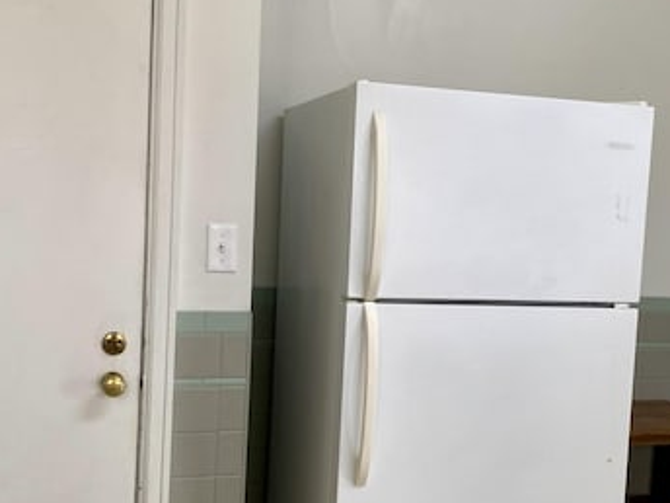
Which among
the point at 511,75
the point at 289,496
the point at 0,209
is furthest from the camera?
the point at 511,75

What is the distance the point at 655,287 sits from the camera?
299cm

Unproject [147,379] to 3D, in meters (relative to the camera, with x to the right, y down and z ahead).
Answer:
(-0.42, 0.29, 2.04)

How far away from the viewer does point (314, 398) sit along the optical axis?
2182 mm

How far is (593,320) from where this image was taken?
2.11 meters

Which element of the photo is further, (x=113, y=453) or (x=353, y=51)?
(x=353, y=51)

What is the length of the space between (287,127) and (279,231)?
30 cm

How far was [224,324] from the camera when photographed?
2083 mm

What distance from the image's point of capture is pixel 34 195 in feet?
6.49

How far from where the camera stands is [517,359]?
6.78ft

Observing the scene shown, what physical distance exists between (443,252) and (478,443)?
0.46 meters

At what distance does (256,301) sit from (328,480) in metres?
0.73

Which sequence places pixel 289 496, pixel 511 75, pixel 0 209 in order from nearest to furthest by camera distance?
pixel 0 209 < pixel 289 496 < pixel 511 75

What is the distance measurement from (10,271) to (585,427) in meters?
1.37

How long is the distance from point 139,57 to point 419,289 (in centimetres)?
80

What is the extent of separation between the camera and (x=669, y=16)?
2945 millimetres

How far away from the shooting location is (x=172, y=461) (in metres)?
2.07

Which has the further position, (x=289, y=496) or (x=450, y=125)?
(x=289, y=496)

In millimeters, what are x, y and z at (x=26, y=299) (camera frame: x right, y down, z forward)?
(-668, 105, 1987)

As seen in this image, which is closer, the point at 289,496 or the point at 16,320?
the point at 16,320

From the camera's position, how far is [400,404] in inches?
78.6

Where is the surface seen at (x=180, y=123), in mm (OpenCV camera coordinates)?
(-341, -281, 2026)

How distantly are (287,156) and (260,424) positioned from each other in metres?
0.78
